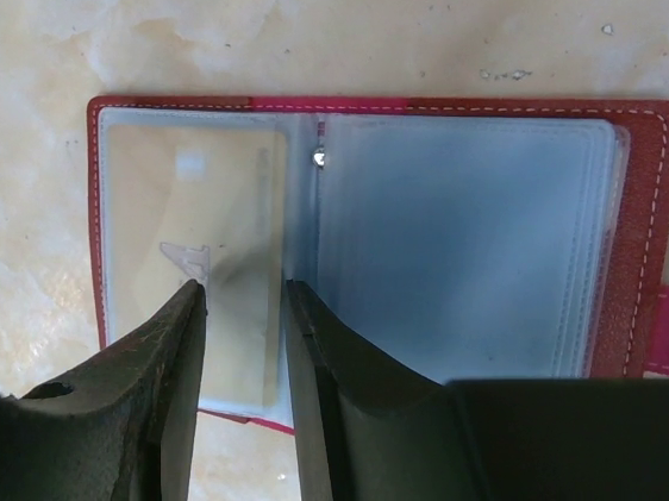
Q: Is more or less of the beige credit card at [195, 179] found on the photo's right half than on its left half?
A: less
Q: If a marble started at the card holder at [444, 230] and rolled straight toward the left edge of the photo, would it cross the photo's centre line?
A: yes
